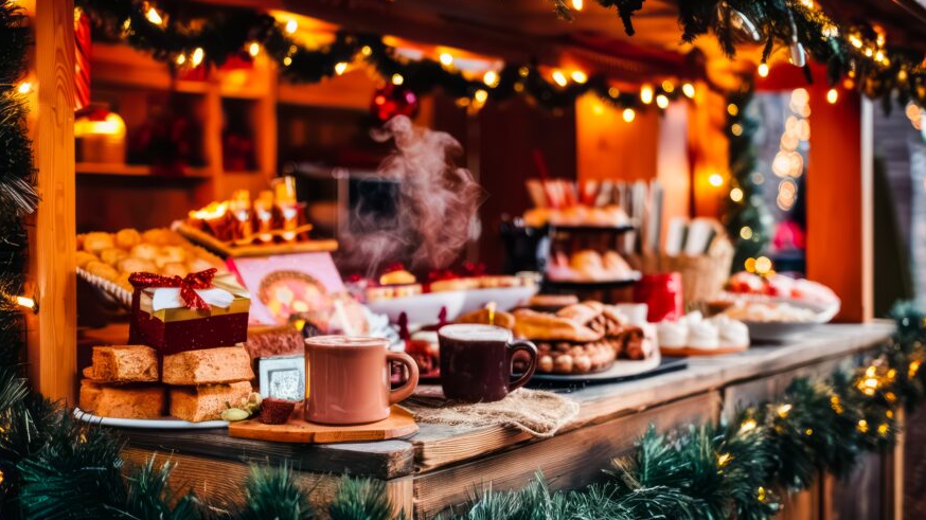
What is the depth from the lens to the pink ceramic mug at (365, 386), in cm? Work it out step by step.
Edges: (305, 380), (418, 380)
True size parallel to the image plane ≈ 19.3 cm
Size in pixels = 418 - 305 = 113 px
Focal length ≈ 1000 px
Distance = focal length × true size / size in pixels = 1000 × 19.3 / 113 = 170.8 cm
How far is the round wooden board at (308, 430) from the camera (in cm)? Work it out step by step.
Edges: (229, 436), (416, 421)
True size parallel to the image plane ≈ 31.4 cm
Size in pixels = √((416 - 229)² + (436 - 421)²) = 188 px
Distance = focal length × true size / size in pixels = 1000 × 31.4 / 188 = 167.0 cm
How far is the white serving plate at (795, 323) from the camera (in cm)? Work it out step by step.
Edges: (741, 320), (831, 320)
True size parallel to the image plane ≈ 29.8 cm
Size in pixels = 831 - 741 = 90 px
Distance = focal length × true size / size in pixels = 1000 × 29.8 / 90 = 331.1 cm
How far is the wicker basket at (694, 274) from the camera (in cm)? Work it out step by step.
Edges: (659, 270), (732, 244)
True size parallel to the image plane ≈ 28.3 cm
Size in pixels = √((732 - 659)² + (270 - 244)²) = 77 px
Distance = focal length × true size / size in pixels = 1000 × 28.3 / 77 = 367.5 cm
